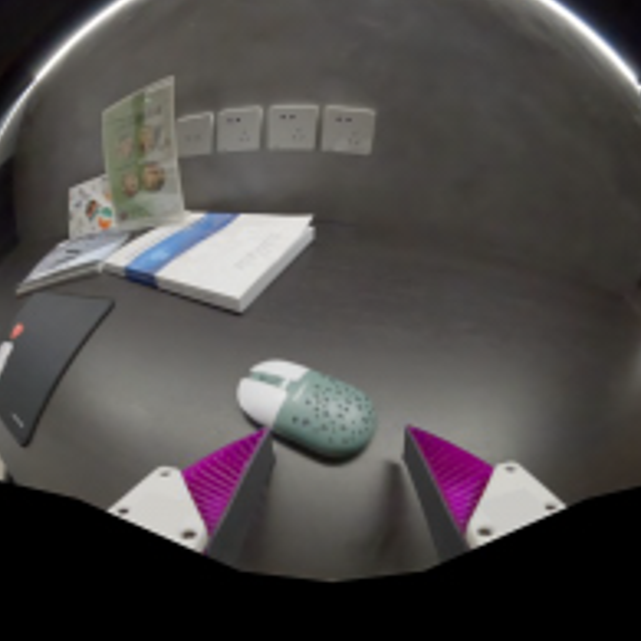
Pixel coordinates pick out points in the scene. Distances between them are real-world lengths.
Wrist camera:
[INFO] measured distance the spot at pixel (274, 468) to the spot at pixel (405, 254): 39.4 centimeters
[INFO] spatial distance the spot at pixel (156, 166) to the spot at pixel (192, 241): 20.4 centimeters
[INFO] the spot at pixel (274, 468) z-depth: 18.2 centimeters
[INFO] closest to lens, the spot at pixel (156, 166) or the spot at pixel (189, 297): the spot at pixel (189, 297)
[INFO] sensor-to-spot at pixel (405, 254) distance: 46.1 centimeters
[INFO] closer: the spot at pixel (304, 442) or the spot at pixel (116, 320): the spot at pixel (304, 442)
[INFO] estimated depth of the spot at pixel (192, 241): 40.5 centimeters
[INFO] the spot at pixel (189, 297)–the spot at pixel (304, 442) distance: 24.2 centimeters
